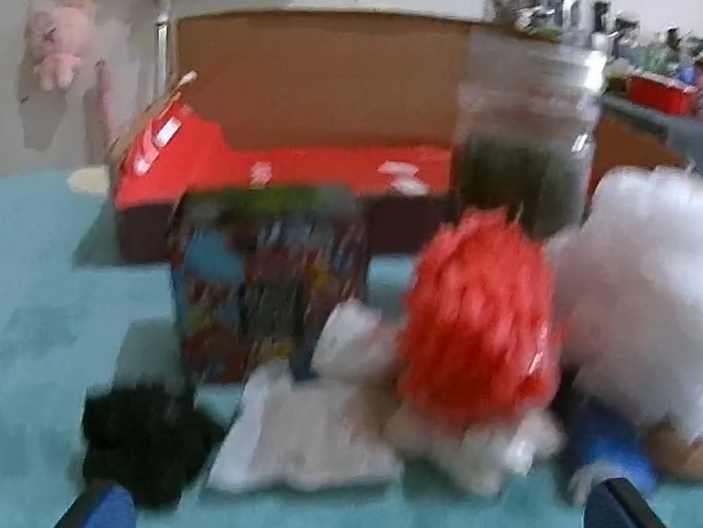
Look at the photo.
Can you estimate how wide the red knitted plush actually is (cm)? 4.0
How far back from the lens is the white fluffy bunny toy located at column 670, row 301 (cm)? 14.0
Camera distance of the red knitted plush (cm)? 13.6
